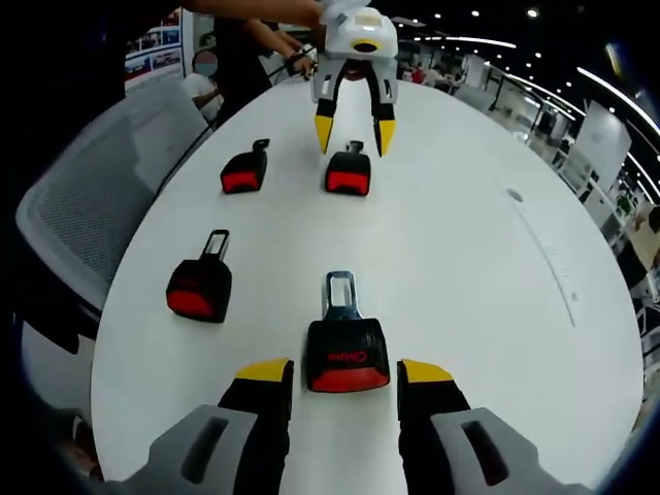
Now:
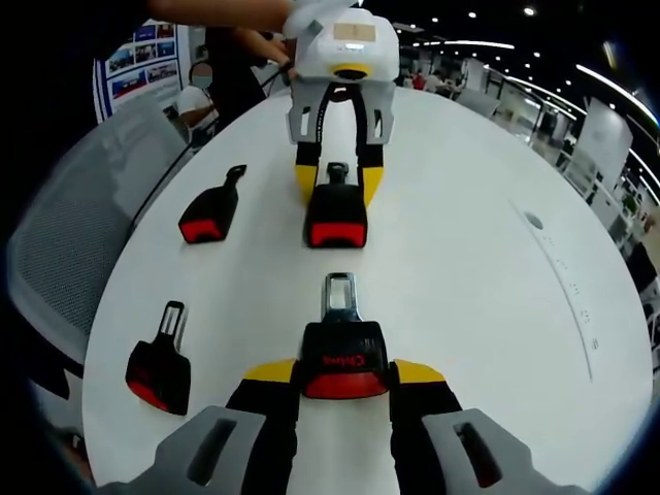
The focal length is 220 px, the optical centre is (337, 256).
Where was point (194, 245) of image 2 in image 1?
[231, 195]
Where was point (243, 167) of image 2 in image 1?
[267, 141]
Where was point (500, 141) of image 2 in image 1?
[492, 133]
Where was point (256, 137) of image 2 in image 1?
[272, 118]
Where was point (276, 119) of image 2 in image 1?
[289, 104]
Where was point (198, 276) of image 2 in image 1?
[237, 215]
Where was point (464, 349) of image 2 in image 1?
[452, 270]
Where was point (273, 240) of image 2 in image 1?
[301, 190]
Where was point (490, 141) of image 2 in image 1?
[482, 133]
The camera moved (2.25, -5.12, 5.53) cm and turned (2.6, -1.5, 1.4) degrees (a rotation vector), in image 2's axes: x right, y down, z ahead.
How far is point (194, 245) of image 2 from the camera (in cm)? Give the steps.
Same point in image 1: (231, 195)
Lens distortion: too large to triangulate
Estimated depth ≈ 19.7 cm
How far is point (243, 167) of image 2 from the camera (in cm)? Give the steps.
Same point in image 1: (267, 141)
Lens distortion: too large to triangulate
Estimated depth ≈ 28.7 cm
